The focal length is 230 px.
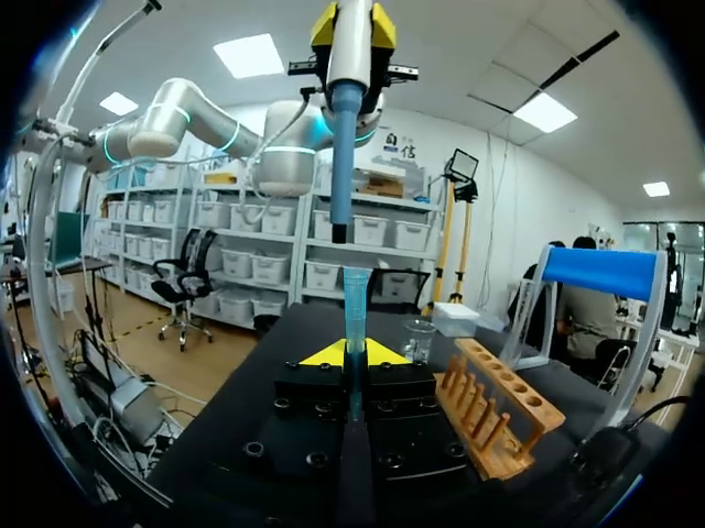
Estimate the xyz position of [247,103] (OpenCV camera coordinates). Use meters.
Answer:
(-1.435, -2.014, 2.292)

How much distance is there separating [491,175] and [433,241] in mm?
1310

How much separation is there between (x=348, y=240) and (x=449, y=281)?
1261 millimetres

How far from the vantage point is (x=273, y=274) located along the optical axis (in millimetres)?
1850

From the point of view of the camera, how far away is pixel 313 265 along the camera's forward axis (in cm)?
188.7

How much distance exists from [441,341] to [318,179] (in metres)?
1.722

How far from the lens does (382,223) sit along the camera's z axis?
187.8cm

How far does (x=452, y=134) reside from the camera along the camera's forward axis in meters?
2.355

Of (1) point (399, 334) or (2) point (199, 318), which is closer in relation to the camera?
(1) point (399, 334)

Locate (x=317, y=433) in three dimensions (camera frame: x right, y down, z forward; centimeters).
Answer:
(-1.3, 5.6, 5.8)

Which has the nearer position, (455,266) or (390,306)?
(390,306)

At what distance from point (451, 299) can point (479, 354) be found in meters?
1.884

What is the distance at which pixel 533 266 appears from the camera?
4.599 ft

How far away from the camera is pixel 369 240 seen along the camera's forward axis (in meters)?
1.915

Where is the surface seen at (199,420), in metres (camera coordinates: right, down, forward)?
(-0.183, 0.189, 0.172)

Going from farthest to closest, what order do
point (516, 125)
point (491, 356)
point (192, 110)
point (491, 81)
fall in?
point (516, 125) → point (491, 81) → point (192, 110) → point (491, 356)

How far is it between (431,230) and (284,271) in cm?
139.7

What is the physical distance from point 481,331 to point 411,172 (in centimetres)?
213.8

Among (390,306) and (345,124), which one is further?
(390,306)

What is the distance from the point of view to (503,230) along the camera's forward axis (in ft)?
7.995

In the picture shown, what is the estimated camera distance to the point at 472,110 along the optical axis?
6.555 feet

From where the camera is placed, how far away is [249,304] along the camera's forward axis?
194.7cm

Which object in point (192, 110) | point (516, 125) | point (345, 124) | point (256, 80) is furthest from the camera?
point (516, 125)
